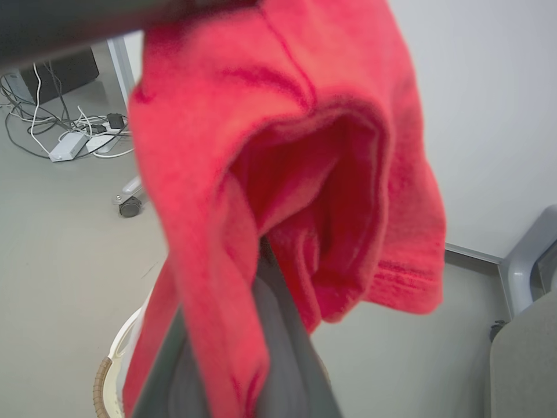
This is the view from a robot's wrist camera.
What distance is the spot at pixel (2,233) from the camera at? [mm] About 714 millimetres
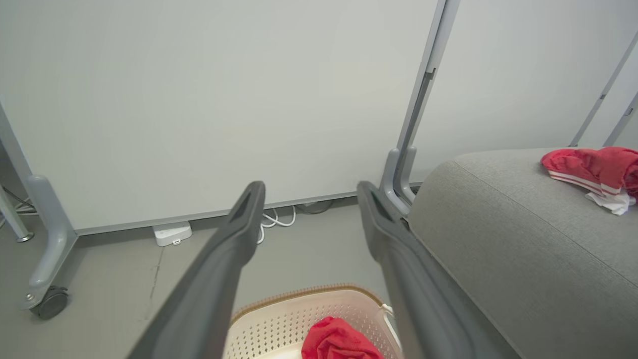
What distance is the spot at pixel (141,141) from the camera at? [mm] About 547 millimetres
